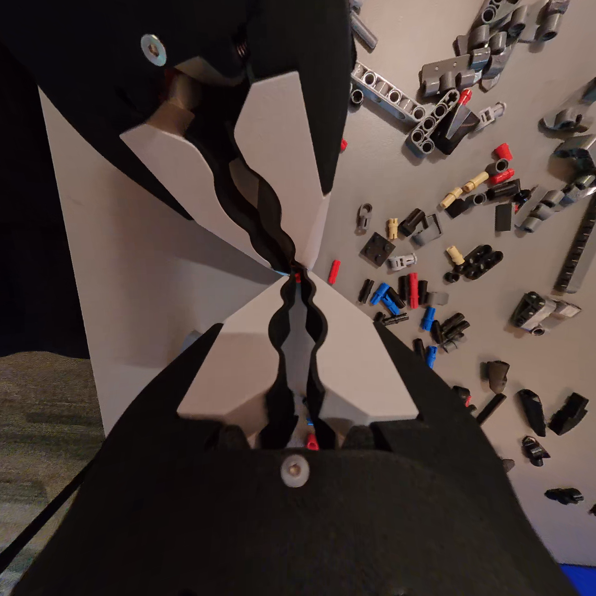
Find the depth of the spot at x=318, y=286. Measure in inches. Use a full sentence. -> From the lens, the spot at x=318, y=286 is about 4.6in away.
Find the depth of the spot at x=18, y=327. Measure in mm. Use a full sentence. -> The range from the camera to the spot at x=18, y=327 is 281mm.
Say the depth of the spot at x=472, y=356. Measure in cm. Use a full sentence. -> In this image, the depth of the spot at x=472, y=356 is roughly 17.6cm.
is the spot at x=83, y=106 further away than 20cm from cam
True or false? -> false
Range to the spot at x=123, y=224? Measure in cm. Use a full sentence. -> The z-distance from the camera to the spot at x=123, y=224 is 16.3cm.
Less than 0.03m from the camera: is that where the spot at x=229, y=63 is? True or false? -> false
